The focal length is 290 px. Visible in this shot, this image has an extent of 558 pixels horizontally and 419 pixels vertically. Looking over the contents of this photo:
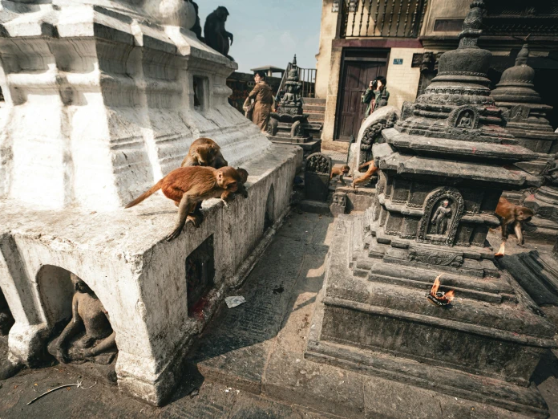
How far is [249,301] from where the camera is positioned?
454cm

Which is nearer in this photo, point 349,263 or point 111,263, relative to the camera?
point 111,263

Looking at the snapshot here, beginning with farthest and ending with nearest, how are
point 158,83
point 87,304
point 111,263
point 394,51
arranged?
point 394,51 → point 158,83 → point 87,304 → point 111,263

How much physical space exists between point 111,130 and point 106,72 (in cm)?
80

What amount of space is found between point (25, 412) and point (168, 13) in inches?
229

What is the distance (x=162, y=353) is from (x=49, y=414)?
1292 mm

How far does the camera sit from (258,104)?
12439 mm

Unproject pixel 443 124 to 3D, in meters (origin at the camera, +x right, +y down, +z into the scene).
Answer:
(1.83, -0.94, 3.26)

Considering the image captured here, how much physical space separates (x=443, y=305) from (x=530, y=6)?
1357 centimetres

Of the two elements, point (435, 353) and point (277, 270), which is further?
point (277, 270)

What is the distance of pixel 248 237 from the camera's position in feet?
17.5

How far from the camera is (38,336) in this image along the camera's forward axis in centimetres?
346

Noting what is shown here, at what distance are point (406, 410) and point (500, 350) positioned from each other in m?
1.22

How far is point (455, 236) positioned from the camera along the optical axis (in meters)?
3.45

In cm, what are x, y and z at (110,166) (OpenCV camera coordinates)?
(-212, -54, 365)

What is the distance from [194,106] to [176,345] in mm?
4319

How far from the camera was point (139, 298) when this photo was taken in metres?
2.72

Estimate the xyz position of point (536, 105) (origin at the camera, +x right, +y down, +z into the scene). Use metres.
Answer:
(7.88, -3.17, 8.96)

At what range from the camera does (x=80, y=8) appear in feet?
12.8

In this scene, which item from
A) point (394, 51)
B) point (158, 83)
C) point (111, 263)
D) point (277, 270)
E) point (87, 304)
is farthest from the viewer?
point (394, 51)

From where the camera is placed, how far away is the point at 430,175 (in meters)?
3.18

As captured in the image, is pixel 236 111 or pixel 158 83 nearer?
pixel 158 83

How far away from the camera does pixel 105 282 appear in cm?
280
